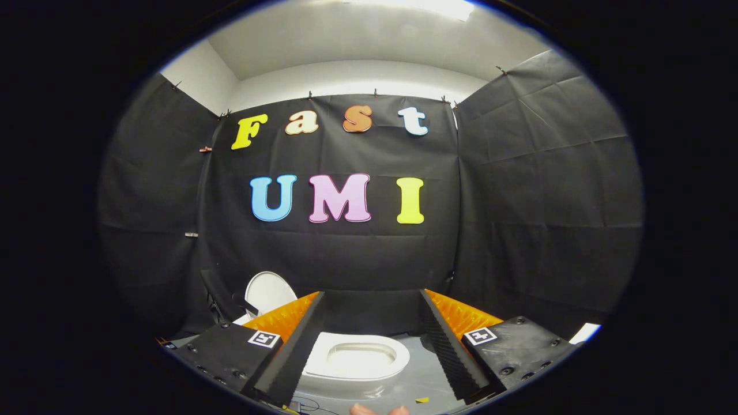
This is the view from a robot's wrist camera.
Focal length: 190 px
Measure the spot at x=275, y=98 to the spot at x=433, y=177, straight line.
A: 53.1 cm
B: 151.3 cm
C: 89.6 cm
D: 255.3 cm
B
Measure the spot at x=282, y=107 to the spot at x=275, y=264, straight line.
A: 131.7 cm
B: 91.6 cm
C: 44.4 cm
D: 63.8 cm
A
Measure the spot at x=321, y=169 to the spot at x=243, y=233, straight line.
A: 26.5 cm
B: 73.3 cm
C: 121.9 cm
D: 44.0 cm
B
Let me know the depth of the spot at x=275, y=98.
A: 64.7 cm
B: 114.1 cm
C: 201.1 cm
B
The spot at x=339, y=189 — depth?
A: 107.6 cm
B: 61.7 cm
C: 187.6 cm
A
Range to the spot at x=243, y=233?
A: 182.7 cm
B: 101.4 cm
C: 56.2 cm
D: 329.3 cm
B
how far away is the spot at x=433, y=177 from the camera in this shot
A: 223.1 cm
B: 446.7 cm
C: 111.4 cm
C
